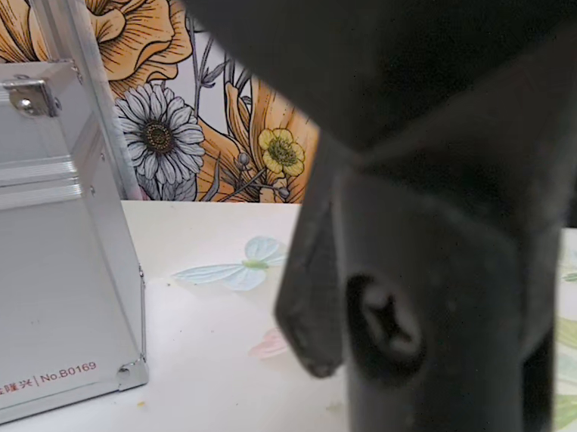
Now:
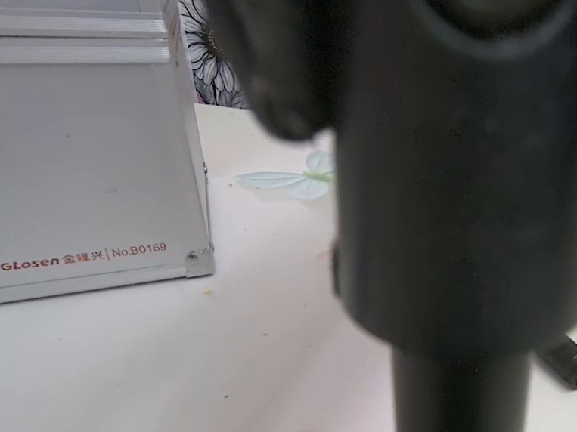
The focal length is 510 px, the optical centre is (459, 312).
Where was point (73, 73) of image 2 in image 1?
out of view
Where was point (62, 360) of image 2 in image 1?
out of view
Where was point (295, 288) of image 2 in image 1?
[227, 387]
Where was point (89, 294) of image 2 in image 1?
[20, 422]
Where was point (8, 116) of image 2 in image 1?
out of view
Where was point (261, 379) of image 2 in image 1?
out of view
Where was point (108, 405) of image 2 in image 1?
out of view
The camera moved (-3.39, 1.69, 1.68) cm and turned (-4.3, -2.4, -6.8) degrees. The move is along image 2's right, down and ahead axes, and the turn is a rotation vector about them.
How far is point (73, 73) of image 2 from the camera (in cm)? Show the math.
In image 1: out of view, so can't triangulate
Estimated depth: about 23.5 cm
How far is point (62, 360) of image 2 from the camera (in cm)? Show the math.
In image 1: out of view, so can't triangulate
Estimated depth: about 24.0 cm
